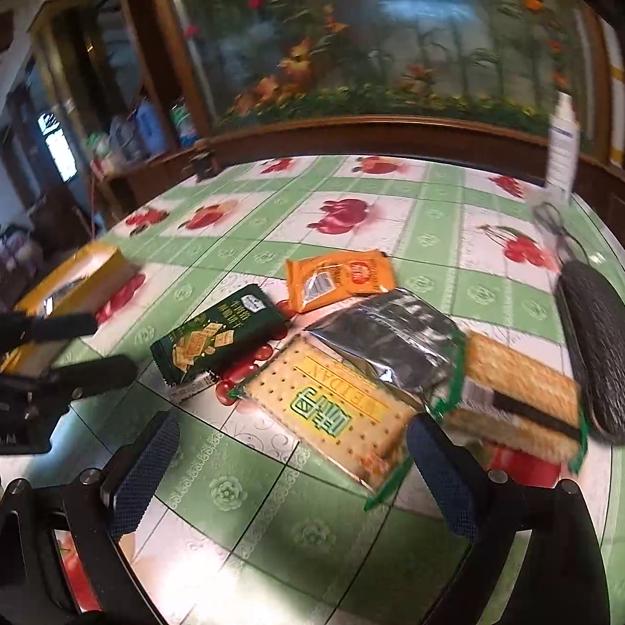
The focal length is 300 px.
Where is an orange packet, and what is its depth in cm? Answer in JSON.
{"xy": [330, 279], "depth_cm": 21.8}
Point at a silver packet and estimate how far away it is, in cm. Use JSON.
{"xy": [399, 341], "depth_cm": 15.9}
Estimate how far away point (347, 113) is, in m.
0.943
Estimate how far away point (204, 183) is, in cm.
54.5
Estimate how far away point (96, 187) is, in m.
1.709
